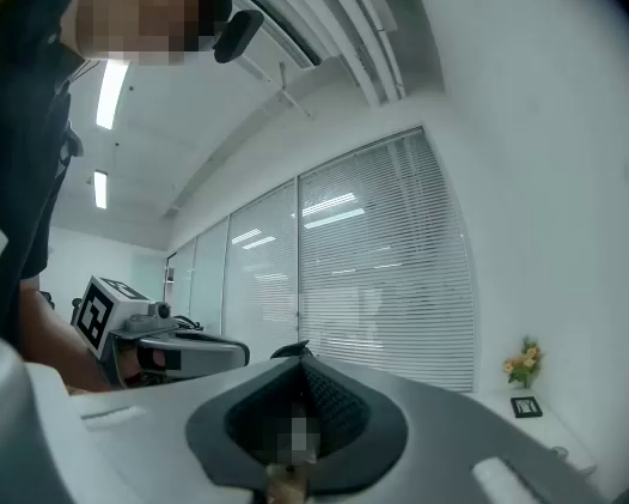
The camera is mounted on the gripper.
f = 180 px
[request] What is the depth value of the surface at (156, 188)?
[reply] about 312 cm
[request] How far away does the surface at (307, 291) sit from the point where this was shot?
[reply] about 136 cm
[request] What's the camera's distance to the surface at (262, 138)?
[reply] about 236 cm
[request] Measure the straight-line distance from the surface at (156, 188) to the surface at (212, 210).
[reply] about 198 cm
[request] Give the depth of the surface at (232, 305) relative to the camera.
[reply] about 187 cm
[request] As seen in the photo, which lies farther from the camera: the surface at (288, 186) or the surface at (212, 210)?
[reply] the surface at (212, 210)
[request] Depth estimate for the surface at (426, 275), please.
[reply] about 94 cm
